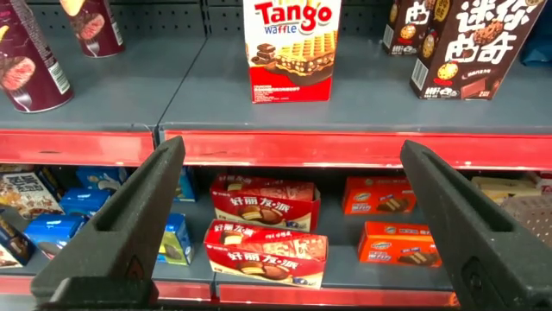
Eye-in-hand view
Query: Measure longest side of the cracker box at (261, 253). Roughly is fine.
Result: about 0.24 m
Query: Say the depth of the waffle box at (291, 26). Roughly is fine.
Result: about 0.32 m
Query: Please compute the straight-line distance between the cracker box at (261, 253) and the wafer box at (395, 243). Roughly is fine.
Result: about 0.28 m
